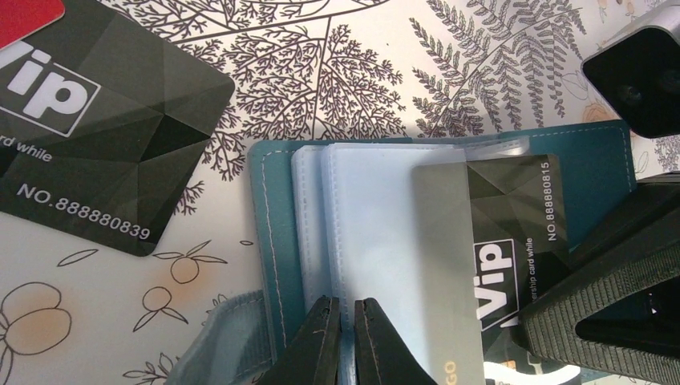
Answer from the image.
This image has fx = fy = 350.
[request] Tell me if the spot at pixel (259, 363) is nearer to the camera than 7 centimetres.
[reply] No.
